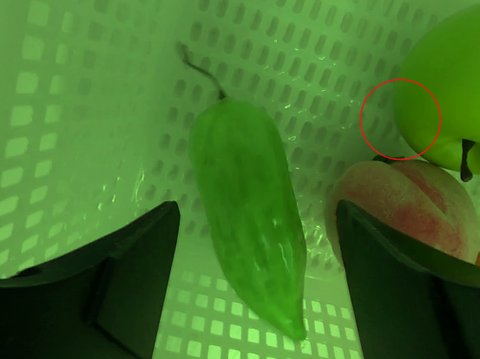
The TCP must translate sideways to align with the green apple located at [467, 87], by 82 millimetres to the right.
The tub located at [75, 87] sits 87 millimetres from the gripper's fingertips.
